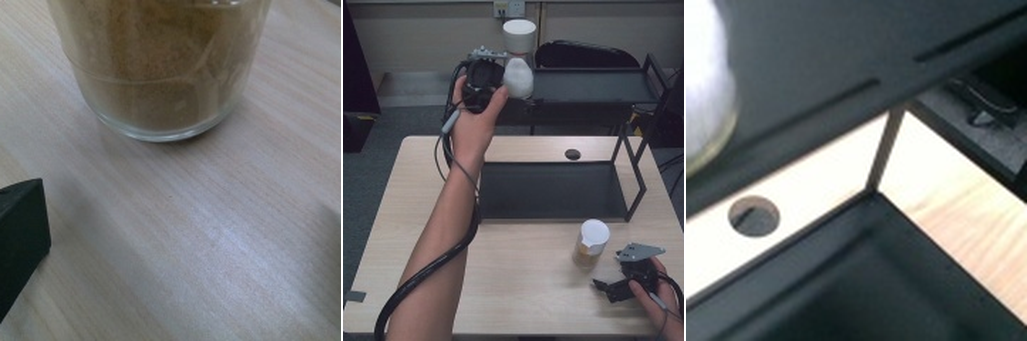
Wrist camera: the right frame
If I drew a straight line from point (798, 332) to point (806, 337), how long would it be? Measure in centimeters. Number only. 0.7
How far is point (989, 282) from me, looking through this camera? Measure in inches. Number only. 20.6
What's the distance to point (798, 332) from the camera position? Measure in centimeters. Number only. 44.3
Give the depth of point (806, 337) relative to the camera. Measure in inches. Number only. 17.4
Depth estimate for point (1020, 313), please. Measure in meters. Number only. 0.506
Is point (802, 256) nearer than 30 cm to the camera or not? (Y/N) N
